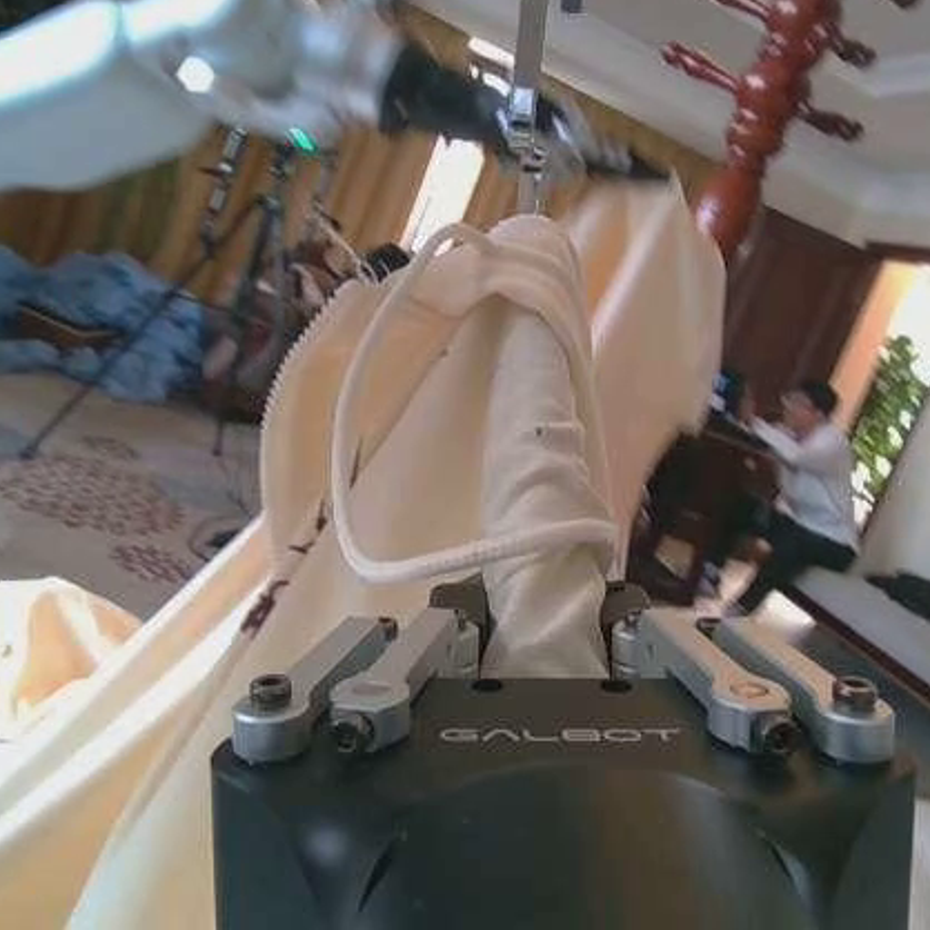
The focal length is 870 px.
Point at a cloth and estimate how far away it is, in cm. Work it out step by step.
Position in the image: (817, 463)
Opposite edges: (781, 492), (853, 468)
Size in the image = √((853 − 781)² + (492 − 468)²) = 76 px
True size ≈ 33.4 cm
Depth = focal length × true size ÷ size in the image = 870 × 33.4 ÷ 76 = 382.3 cm
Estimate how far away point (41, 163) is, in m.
0.600
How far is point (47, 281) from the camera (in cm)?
379.2
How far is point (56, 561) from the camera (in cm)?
212.7
